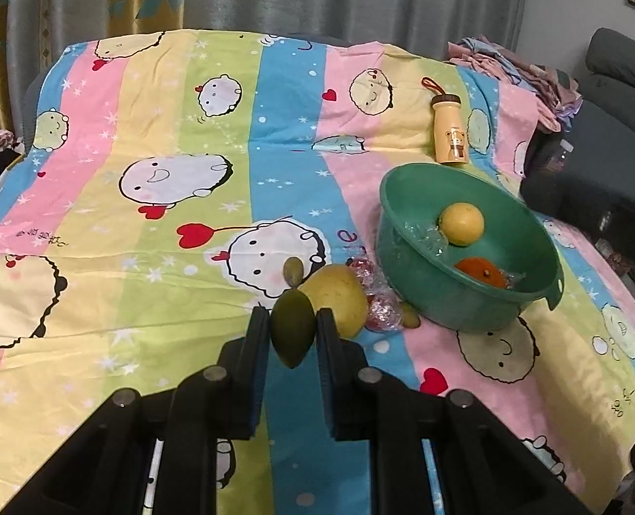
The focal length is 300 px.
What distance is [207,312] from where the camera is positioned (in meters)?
0.234

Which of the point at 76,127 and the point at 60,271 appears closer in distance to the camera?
the point at 60,271

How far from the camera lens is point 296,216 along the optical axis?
0.347 metres

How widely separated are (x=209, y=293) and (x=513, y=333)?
297 millimetres

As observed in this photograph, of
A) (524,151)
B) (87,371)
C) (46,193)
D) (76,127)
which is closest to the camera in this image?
(87,371)

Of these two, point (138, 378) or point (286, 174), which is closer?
point (138, 378)

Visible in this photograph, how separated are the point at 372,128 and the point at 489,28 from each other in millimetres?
1085

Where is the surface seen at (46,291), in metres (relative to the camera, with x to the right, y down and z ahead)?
(-0.261, 0.038, 0.202)

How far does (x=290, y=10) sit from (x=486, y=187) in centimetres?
79.8

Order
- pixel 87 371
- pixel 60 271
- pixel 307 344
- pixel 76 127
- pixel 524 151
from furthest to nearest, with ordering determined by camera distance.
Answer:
pixel 524 151
pixel 76 127
pixel 60 271
pixel 87 371
pixel 307 344

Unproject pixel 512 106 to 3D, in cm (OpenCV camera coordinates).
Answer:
(49.3, -36.3, 56.1)

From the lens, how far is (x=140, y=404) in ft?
0.208

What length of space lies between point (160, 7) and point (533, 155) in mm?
1181

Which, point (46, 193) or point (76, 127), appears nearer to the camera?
point (46, 193)

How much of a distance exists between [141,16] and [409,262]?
0.921m

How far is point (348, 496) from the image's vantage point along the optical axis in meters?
0.143

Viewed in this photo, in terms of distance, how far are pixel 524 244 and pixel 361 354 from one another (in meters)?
0.310

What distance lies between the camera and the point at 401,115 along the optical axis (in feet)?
1.721

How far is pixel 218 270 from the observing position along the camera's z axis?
0.883 feet

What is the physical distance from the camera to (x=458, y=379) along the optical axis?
8.45 inches

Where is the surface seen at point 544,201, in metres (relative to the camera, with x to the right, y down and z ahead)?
(0.089, -0.020, 0.092)

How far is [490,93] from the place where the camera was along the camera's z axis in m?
0.565

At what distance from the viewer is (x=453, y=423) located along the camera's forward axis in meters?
0.062
